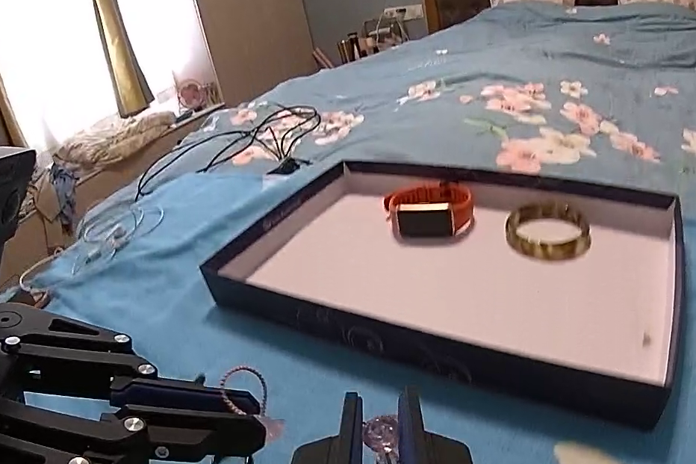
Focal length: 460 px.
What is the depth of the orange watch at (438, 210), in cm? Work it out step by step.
Real size ≈ 6.3 cm
Edge pixels: (390, 218), (473, 205)
Size in the image = √((473 − 390)² + (218 − 205)²) = 84 px
Distance from the camera = focal length × real size ÷ size in the image = 460 × 6.3 ÷ 84 = 34.5 cm
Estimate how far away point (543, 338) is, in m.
0.238
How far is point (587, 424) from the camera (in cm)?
19.0
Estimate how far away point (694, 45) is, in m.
1.161
